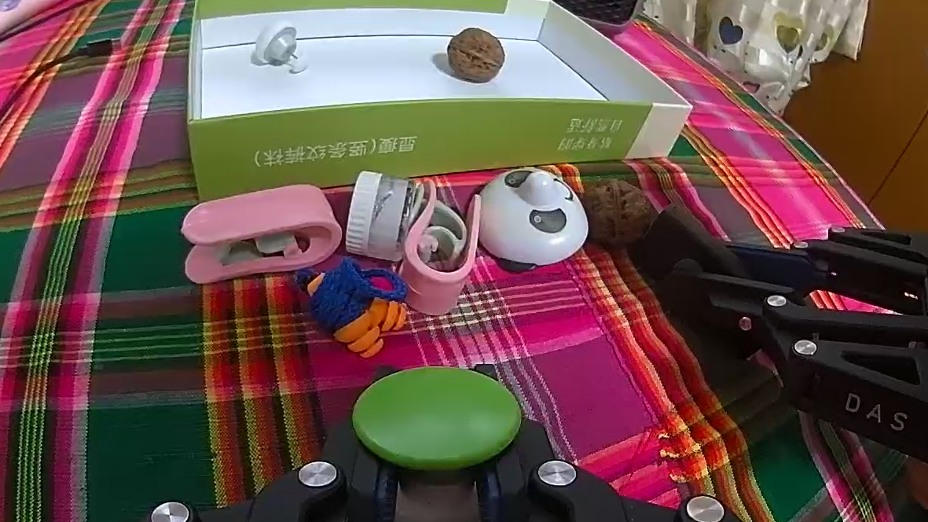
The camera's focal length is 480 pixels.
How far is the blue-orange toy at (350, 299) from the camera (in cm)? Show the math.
Real size ≈ 2.3 cm
Opposite edges: (323, 328), (380, 269)
Apparent size = √((380 − 323)² + (328 − 269)²) = 82 px
Distance from the camera = focal length × real size / apparent size = 480 × 2.3 / 82 = 13.5 cm
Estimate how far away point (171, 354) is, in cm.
12.1
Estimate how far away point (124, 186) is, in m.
0.160
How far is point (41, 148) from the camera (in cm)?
16.6
